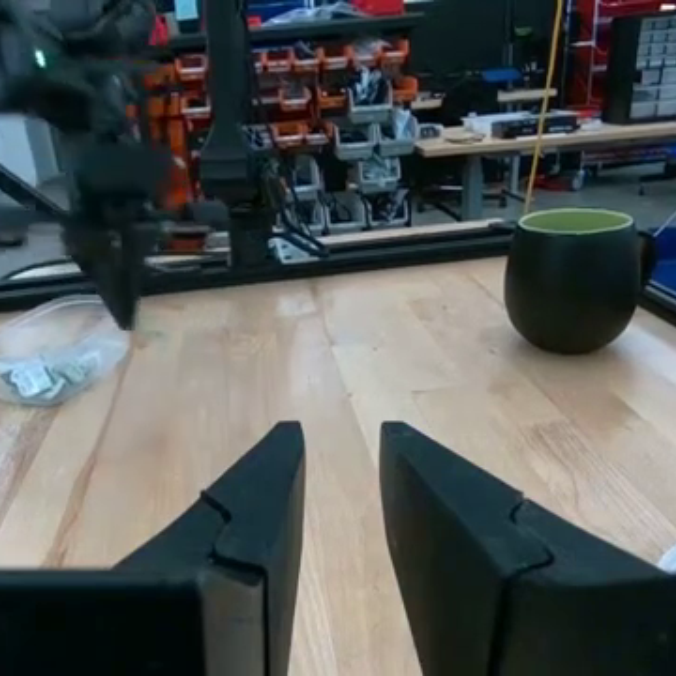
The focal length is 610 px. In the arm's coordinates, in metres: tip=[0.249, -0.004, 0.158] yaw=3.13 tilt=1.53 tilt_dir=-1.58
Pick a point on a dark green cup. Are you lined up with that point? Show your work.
Dark green cup: pixel (573, 278)
Spot straight below the gripper: below the picture
Error right in the picture: about 0.204 m
Error up in the picture: about 0.351 m
Picture right, in the arm's axes = (cos(yaw), sin(yaw)) = (cos(3.13), sin(3.13)) = (-1.000, 0.012)
Picture up, in the arm's axes = (-sin(yaw), cos(yaw)) = (-0.012, -1.000)
Move = error right * picture right + error up * picture up = 0.204 * (-1.000, 0.012) + 0.351 * (-0.012, -1.000) = (-0.208, -0.349) m
Target = tip + move = (0.249, -0.004) + (-0.208, -0.349) = (0.041, -0.353) m
Distance to move = sqrt((-0.208)^2 + (-0.349)^2) = 0.406 m
Lined up (within 0.02 m)? 0.406 >= 0.02, so no
